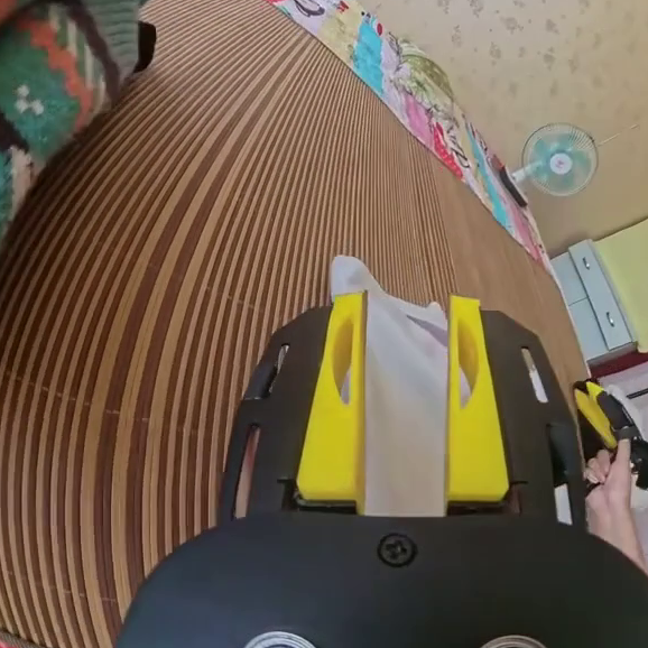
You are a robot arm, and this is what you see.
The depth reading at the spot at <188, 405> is 0.201 m.
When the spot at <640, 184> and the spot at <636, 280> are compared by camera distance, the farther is the spot at <636, 280>.
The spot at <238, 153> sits 0.301 m from the camera.
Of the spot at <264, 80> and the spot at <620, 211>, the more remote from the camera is the spot at <620, 211>.
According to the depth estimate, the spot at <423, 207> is 0.560 m from the camera.
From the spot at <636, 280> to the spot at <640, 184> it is 0.764 m.
